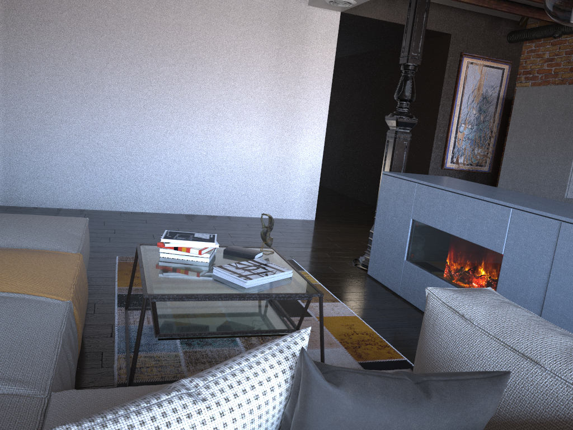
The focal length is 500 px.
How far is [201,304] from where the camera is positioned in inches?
96.4

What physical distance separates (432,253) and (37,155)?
3948 mm

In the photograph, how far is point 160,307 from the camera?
7.74ft

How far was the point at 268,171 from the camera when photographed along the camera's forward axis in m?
5.76

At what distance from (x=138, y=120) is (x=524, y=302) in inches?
162

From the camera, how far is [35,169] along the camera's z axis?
4.98m

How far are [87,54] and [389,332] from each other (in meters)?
3.99

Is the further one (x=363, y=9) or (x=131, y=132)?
(x=363, y=9)

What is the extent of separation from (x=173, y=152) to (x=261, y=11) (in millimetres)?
1786

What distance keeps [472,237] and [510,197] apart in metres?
0.35

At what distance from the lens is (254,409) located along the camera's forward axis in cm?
77

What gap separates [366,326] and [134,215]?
3153mm

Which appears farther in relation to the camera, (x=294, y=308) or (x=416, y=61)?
(x=416, y=61)

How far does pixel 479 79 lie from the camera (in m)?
6.32

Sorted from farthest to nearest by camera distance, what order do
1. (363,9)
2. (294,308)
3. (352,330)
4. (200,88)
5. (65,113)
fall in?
1. (363,9)
2. (200,88)
3. (65,113)
4. (294,308)
5. (352,330)

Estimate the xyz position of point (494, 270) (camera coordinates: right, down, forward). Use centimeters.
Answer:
(113, 28, 268)

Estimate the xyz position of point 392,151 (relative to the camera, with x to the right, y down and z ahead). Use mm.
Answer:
(860, -541, 4026)

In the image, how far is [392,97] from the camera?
290 inches

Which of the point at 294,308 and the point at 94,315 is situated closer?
the point at 94,315

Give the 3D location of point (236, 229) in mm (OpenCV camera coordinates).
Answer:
(-508, 113, 5090)

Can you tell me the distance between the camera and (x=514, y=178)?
5586 mm

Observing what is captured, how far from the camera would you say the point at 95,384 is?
6.58 feet

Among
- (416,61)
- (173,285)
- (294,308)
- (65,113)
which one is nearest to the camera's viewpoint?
(173,285)
